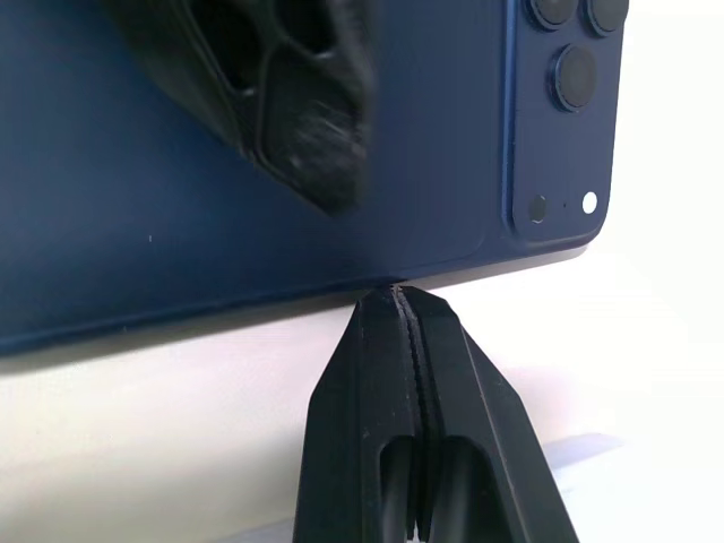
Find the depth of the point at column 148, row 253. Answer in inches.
About 3.1 inches from the camera.
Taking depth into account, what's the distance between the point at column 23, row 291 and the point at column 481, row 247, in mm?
Around 97 millimetres.
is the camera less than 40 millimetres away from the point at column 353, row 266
no
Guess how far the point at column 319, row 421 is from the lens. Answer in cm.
About 6.0 centimetres.
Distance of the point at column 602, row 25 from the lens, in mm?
About 117 millimetres from the camera.
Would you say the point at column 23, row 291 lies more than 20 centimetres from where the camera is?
no
